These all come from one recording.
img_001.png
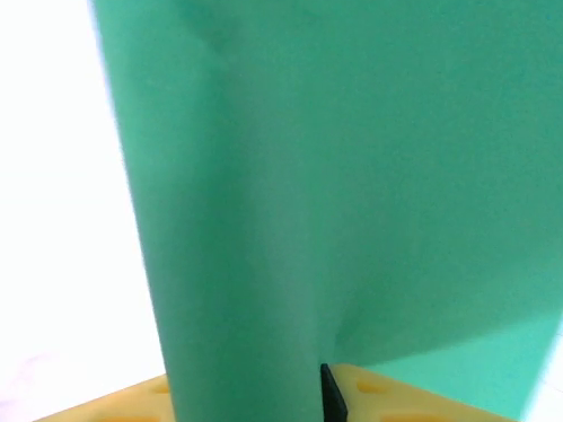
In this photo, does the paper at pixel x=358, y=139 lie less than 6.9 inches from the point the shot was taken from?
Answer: yes
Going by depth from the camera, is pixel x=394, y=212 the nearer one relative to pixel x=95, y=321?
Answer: yes
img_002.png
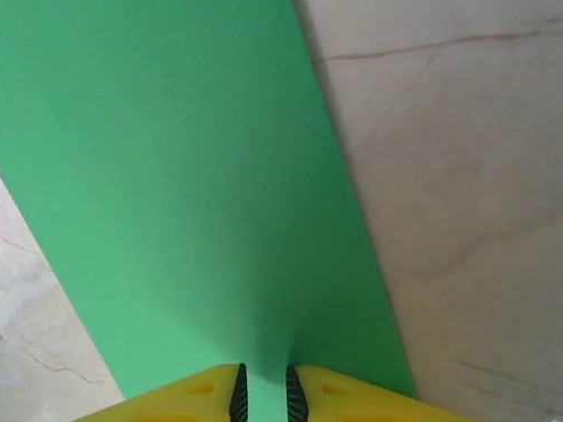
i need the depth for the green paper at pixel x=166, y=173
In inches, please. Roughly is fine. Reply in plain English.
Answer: The distance from the camera to the green paper at pixel x=166, y=173 comes out to 3 inches.
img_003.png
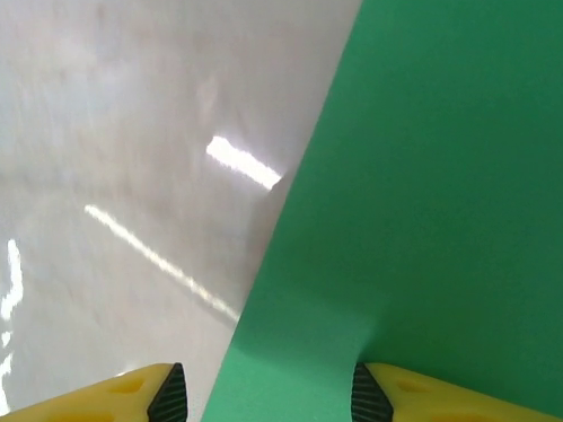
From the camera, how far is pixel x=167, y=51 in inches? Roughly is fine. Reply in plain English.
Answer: Pixel x=167, y=51 lies at roughly 3 inches from the camera.
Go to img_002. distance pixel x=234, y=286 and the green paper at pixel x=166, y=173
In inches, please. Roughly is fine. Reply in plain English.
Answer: The segment joining pixel x=234, y=286 and the green paper at pixel x=166, y=173 has a length of 1 inch.
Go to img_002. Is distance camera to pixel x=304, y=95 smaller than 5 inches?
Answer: yes
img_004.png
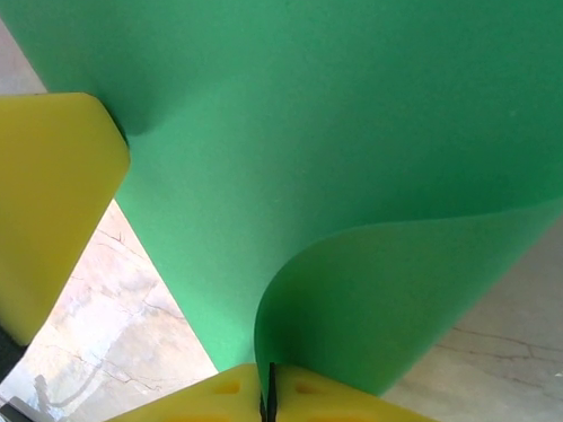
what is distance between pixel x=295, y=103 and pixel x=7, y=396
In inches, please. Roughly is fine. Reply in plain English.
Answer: Going straight from pixel x=295, y=103 to pixel x=7, y=396 covers 18 inches.
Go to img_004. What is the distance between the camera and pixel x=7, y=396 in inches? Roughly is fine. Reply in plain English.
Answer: Pixel x=7, y=396 sits 16 inches from the camera.
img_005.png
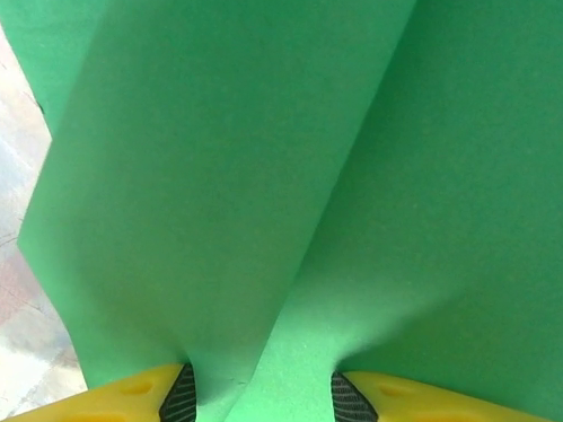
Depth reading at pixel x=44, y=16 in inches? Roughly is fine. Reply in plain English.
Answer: As far as I can tell, pixel x=44, y=16 is 3 inches from the camera.
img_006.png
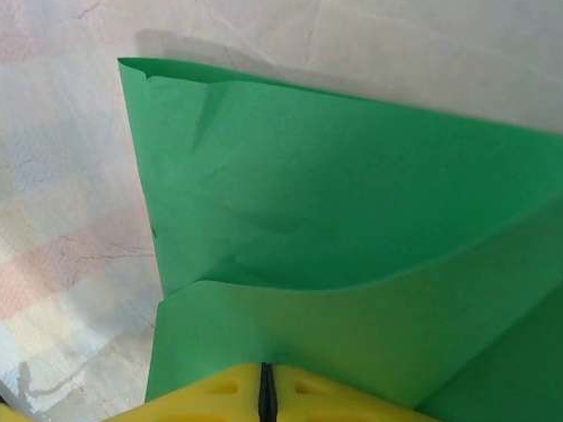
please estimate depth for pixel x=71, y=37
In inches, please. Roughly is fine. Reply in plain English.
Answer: Relative to the camera, pixel x=71, y=37 sits at a depth of 4 inches.
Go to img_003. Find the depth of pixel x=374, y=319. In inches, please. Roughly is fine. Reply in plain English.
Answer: The distance from the camera to pixel x=374, y=319 is 3 inches.
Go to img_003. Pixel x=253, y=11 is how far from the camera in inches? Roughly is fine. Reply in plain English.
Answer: The camera sees pixel x=253, y=11 at a depth of 3 inches.
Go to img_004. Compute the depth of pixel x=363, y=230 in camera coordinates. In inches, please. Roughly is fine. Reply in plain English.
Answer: Seen from the camera, pixel x=363, y=230 lies at a depth of 3 inches.
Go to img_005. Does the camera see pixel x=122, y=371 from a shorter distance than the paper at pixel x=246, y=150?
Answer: no
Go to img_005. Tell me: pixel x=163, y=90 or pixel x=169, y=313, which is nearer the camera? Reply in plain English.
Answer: When pixel x=163, y=90 and pixel x=169, y=313 are compared by distance to the camera, the closer is pixel x=163, y=90.
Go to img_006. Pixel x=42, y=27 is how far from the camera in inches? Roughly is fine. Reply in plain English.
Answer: The image puts pixel x=42, y=27 at a depth of 4 inches.
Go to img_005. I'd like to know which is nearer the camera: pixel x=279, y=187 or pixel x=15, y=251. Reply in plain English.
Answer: Between pixel x=279, y=187 and pixel x=15, y=251, the one closer to the camera is pixel x=279, y=187.
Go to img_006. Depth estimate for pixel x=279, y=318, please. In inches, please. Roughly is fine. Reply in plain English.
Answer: The range from the camera to pixel x=279, y=318 is 3 inches.
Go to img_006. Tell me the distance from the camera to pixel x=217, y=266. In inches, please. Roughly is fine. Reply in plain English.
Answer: The image puts pixel x=217, y=266 at a depth of 3 inches.
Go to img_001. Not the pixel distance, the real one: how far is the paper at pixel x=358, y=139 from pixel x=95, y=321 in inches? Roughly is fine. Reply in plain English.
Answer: The distance of the paper at pixel x=358, y=139 from pixel x=95, y=321 is about 6 inches.
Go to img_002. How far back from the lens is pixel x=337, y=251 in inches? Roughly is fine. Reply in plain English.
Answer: Seen from the camera, pixel x=337, y=251 lies at a depth of 3 inches.
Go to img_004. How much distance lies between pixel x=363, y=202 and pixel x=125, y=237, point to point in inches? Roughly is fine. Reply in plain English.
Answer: A string stretched from pixel x=363, y=202 to pixel x=125, y=237 would measure 3 inches.
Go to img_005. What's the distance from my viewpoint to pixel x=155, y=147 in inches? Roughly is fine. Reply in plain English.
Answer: The distance from the camera to pixel x=155, y=147 comes out to 3 inches.
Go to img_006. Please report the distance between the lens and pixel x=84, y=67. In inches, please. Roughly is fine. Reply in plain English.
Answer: The image puts pixel x=84, y=67 at a depth of 4 inches.
